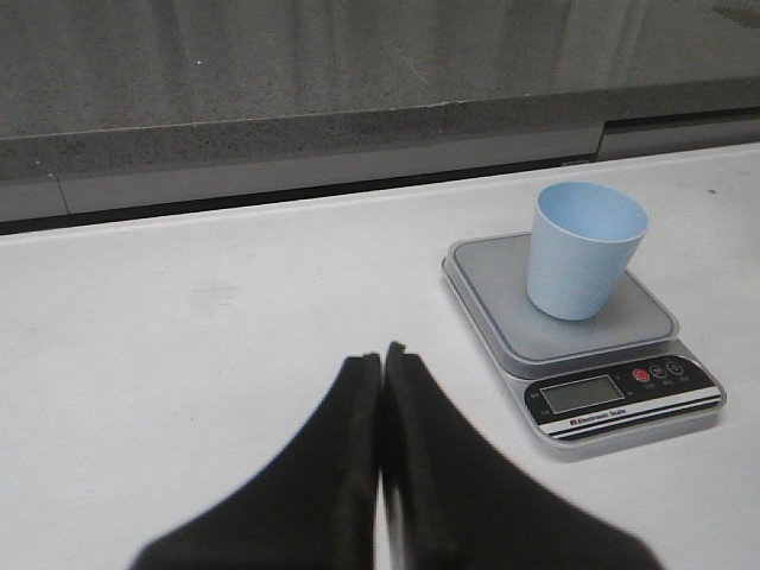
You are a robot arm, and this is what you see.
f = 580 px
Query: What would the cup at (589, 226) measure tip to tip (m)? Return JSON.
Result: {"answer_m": 0.101}
